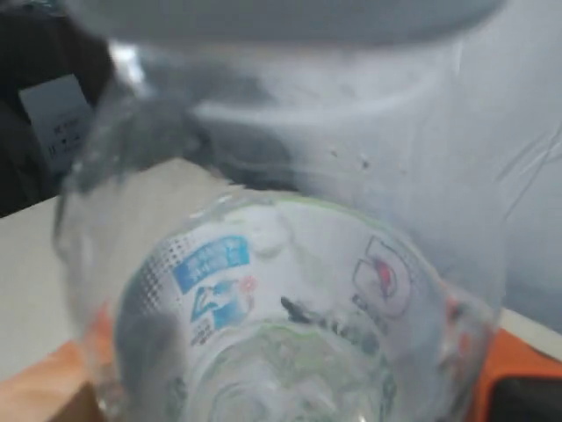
Question: Which lies at a shorter distance from the camera: point (489, 127) or point (14, 111)?
Answer: point (489, 127)

Question: Which lies at a shorter distance from the camera: point (483, 73) or point (53, 236)?
Answer: point (483, 73)

Question: Which lies at a shorter distance from the camera: point (47, 254) or point (502, 22)?
Answer: point (502, 22)

